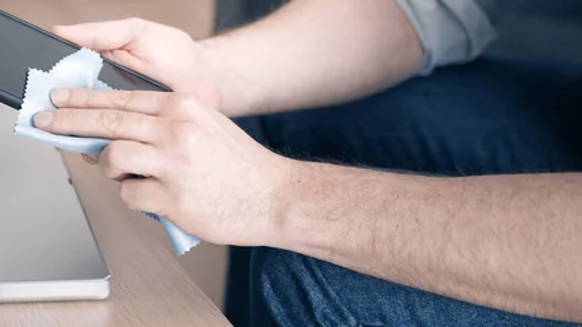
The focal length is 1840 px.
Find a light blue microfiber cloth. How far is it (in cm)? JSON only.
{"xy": [42, 100], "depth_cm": 129.3}
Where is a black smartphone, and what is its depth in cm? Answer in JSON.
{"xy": [29, 52], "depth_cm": 130.8}
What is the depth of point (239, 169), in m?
1.304
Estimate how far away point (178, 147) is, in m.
1.278
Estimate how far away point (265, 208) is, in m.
1.320
